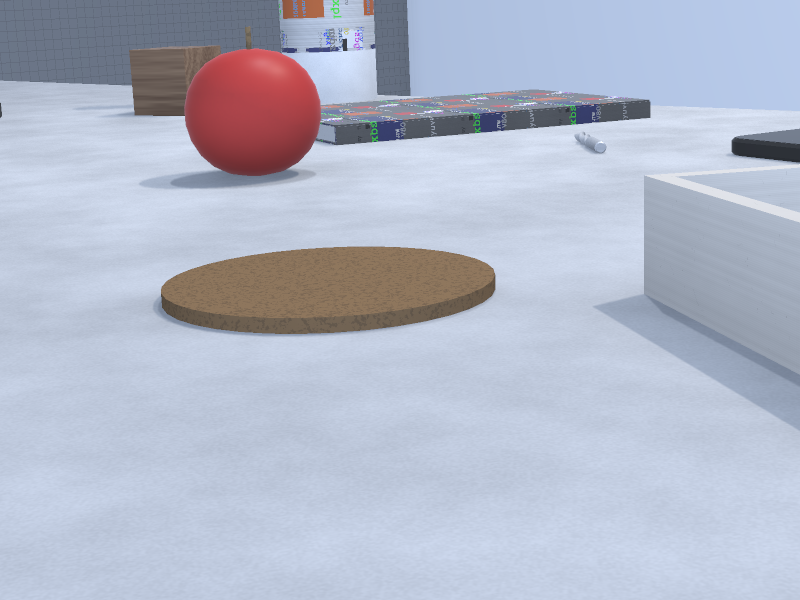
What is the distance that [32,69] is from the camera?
428.8cm

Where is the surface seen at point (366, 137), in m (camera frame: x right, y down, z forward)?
(-0.019, -0.092, 0.735)

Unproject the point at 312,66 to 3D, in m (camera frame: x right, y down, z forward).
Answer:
(-0.069, -0.184, 1.025)

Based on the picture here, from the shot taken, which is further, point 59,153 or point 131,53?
point 131,53

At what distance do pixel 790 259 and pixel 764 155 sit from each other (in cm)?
34.6

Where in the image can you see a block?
(166, 77)

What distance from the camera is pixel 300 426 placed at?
0.248m

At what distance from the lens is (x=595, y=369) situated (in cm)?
27.7

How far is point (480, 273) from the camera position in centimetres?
35.8

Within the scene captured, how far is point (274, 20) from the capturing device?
4.994 m

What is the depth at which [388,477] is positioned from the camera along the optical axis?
0.219 meters

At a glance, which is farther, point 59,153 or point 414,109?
point 414,109

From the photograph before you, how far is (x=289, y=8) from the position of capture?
1.025 m

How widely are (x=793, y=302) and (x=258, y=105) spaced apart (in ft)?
1.159

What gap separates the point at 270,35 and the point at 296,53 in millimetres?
4065

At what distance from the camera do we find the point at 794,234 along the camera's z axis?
0.265m

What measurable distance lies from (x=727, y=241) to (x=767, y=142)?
32.2cm

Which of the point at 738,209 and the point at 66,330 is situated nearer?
the point at 738,209
